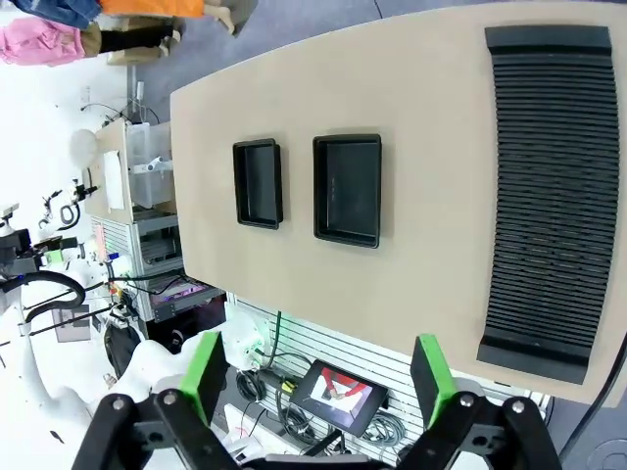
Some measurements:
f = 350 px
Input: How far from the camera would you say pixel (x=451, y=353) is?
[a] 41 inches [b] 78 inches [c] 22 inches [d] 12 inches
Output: [c]
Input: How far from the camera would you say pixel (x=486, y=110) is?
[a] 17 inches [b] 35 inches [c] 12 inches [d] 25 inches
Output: [a]
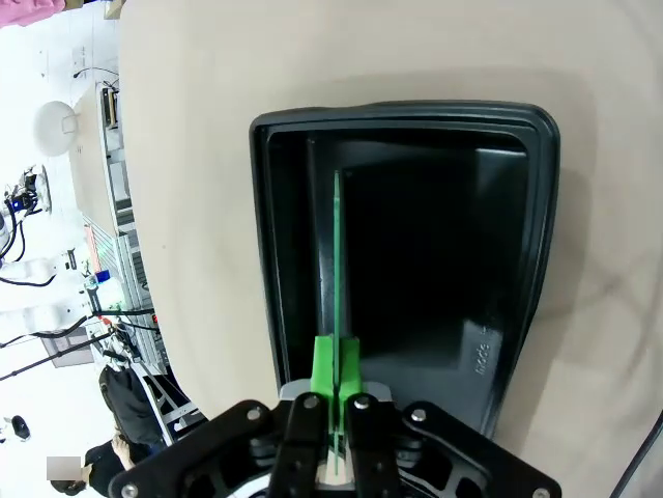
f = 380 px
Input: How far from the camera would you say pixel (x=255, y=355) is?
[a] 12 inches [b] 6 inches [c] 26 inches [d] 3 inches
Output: [a]
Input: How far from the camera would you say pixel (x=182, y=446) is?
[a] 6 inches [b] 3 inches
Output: [b]
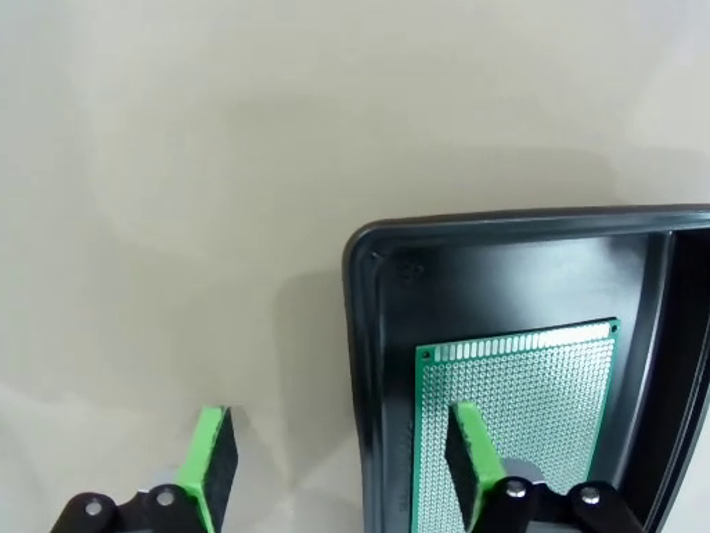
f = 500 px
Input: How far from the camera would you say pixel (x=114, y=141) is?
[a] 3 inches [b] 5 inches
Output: [b]
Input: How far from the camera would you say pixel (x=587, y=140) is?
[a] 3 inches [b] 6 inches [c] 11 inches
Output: [b]
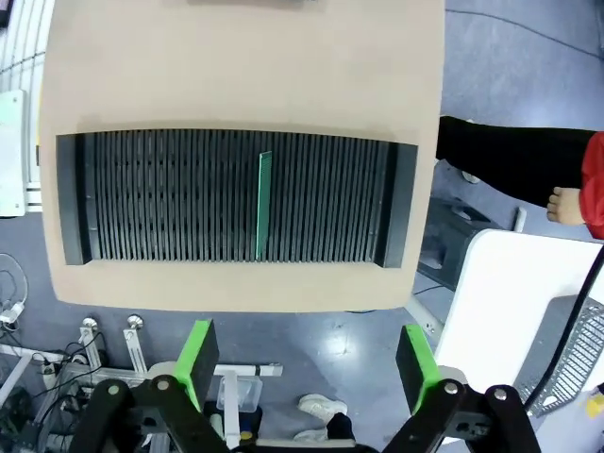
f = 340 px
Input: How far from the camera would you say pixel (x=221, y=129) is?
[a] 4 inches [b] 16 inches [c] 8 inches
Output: [b]
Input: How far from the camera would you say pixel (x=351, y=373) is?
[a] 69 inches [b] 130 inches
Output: [a]
